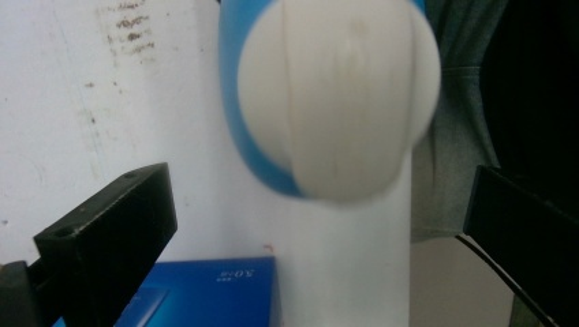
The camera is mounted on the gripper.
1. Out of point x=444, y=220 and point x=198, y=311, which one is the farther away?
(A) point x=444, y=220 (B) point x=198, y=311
A
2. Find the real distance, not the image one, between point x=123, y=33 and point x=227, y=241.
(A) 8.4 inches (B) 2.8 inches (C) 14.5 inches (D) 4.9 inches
A
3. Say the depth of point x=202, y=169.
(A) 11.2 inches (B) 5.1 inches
A
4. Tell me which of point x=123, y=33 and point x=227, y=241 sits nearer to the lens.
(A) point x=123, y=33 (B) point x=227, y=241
A
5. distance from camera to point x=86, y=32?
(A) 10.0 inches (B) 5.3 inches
A
